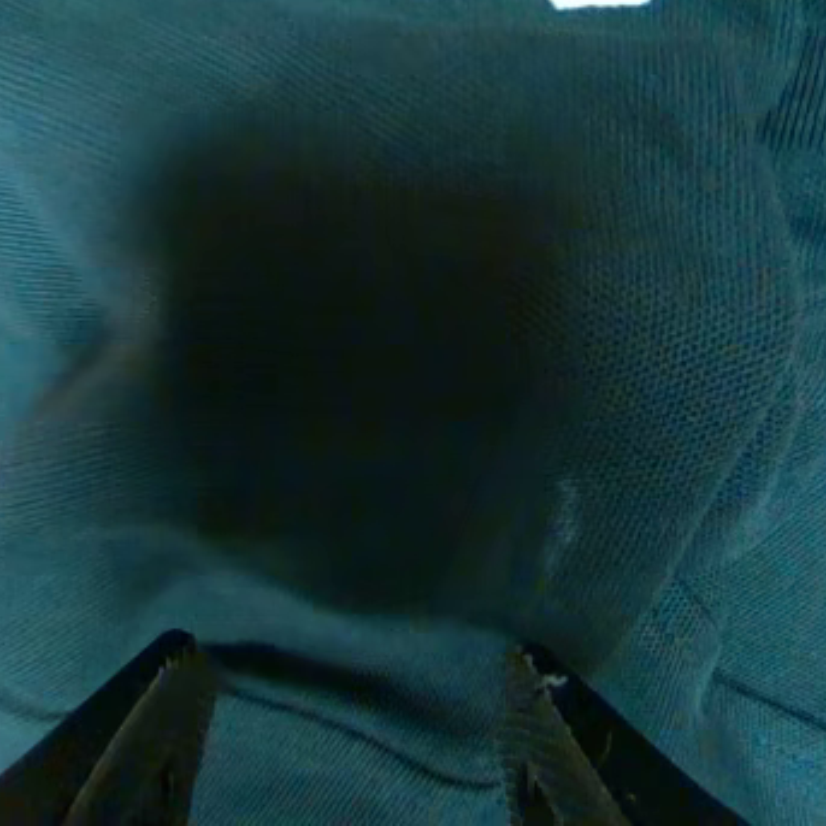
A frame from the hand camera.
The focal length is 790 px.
Query: L/R offset to the cloth near (745, 425) from the tips?
Result: 4.3 cm to the right
Query: What's the range from the camera to the cloth near (745, 425)?
Result: ~8.3 cm
